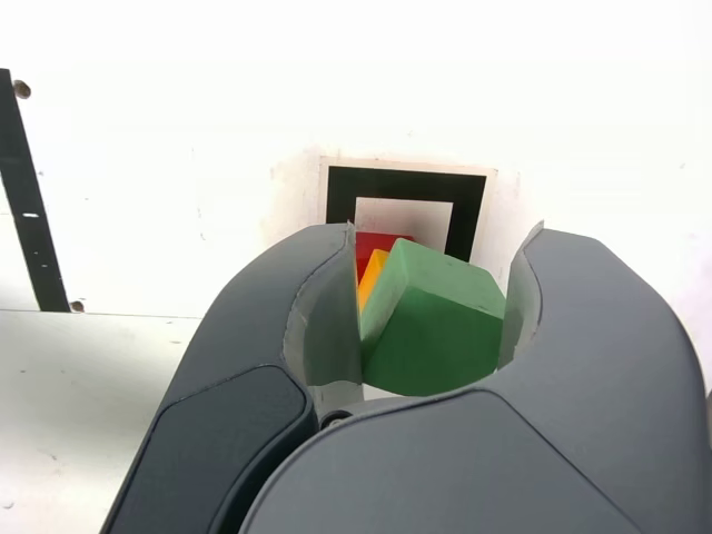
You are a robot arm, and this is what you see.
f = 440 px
How much distance lies between the surface at (622,249) and the surface at (206,40), point to point?
29.1 cm
How much distance separates the camera from the surface at (622,249)?
29.5 cm
How much is the distance from the surface at (361,45) to the surface at (287,224)?
11.1 cm
What is the distance between the camera and the surface at (388,76)?
24.0 cm
Camera distance of the surface at (206,40)?
22.8 cm
Distance from camera to the surface at (474,177) minus distance to the surface at (313,43): what is it?
3.6 cm
Camera-to-surface at (361,45) range?
23.3 cm
So is the surface at (287,224) further from the camera than 20 cm, would you say?
yes
